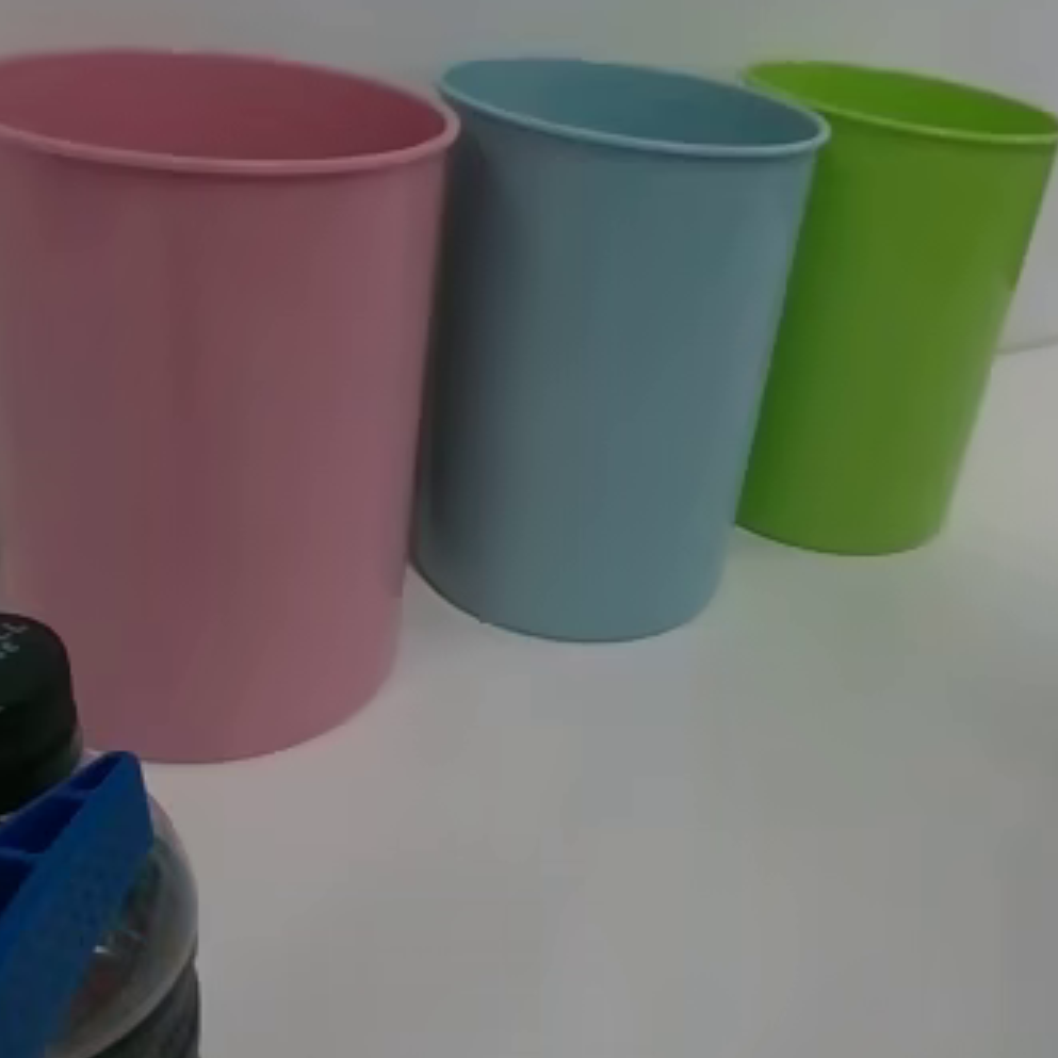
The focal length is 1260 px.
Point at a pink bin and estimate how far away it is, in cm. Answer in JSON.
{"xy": [202, 350], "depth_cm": 37.4}
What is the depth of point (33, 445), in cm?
39.5
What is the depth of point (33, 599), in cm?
42.5
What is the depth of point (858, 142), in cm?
55.6
